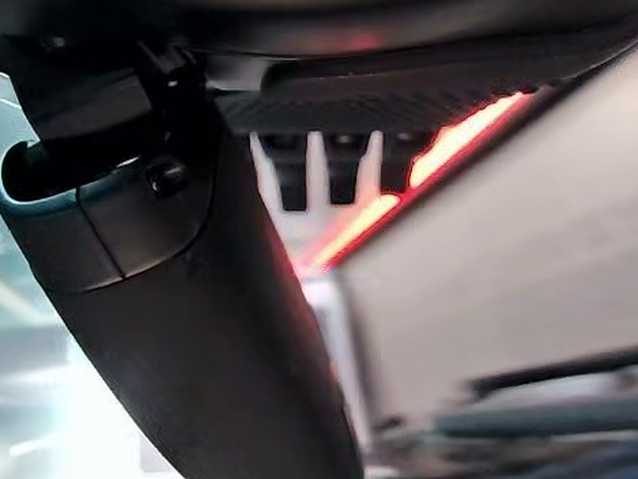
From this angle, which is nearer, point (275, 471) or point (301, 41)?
point (301, 41)

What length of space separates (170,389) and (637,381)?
0.337 metres

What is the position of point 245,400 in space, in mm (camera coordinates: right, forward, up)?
(-13, 71, -29)

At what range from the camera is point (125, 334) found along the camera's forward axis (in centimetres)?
6.2

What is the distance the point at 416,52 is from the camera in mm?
58

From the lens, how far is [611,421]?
0.269 meters

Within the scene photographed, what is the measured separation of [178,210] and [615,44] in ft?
0.205

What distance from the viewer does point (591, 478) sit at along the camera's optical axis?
236 millimetres

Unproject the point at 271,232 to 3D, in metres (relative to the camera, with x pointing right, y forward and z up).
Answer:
(-0.009, 0.073, 0.001)

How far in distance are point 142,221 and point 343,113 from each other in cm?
3.6

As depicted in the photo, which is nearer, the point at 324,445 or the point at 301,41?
the point at 301,41

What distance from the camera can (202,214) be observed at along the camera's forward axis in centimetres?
6.0

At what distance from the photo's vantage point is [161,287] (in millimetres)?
61

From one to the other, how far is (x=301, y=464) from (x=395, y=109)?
67 mm

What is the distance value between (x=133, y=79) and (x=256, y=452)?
66 millimetres

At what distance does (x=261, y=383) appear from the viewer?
7.0cm

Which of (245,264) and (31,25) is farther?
(245,264)

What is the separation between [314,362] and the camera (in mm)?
76

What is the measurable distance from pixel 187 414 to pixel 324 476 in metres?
0.031

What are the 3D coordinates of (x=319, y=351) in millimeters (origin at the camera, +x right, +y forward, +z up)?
(0, 79, -22)

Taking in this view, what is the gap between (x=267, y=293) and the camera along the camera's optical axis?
0.226 feet
